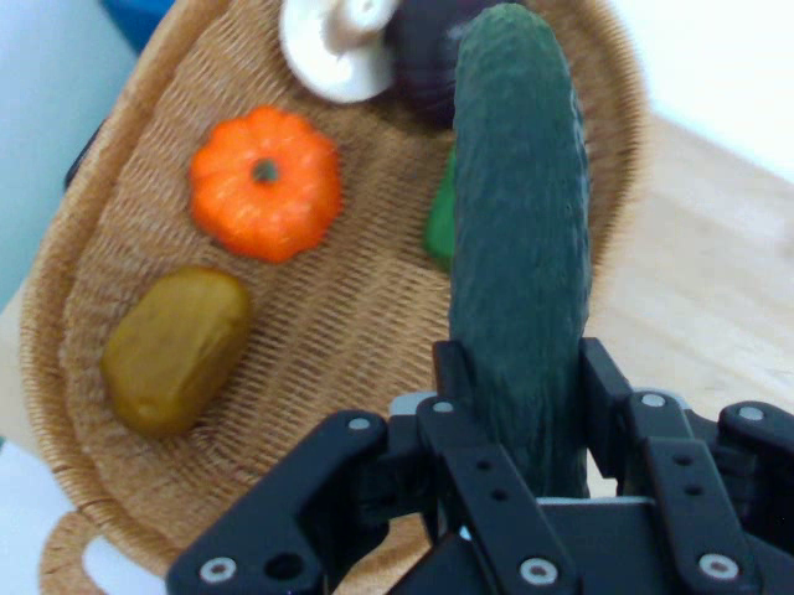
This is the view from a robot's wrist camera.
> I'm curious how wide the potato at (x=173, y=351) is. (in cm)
6.2
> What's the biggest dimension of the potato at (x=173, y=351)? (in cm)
9.1
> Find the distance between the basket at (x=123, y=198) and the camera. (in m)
0.408
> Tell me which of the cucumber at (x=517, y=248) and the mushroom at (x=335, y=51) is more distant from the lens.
mushroom
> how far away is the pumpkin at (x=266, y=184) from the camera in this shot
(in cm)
38.7
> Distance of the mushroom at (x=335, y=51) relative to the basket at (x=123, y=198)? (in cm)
14.1
